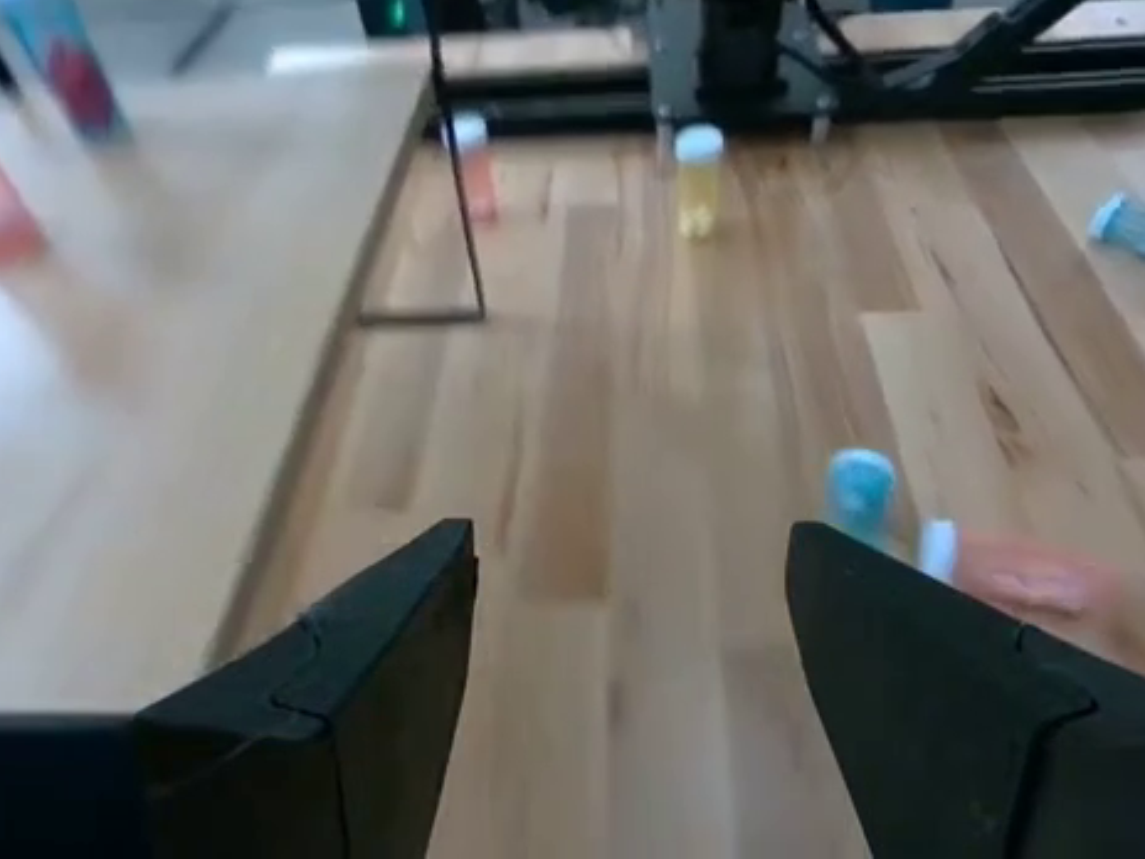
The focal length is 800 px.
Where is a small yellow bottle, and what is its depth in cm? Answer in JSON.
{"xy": [697, 146], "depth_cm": 44.4}
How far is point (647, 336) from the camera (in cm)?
43.1
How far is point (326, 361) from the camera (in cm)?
22.6
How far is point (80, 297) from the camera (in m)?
0.25
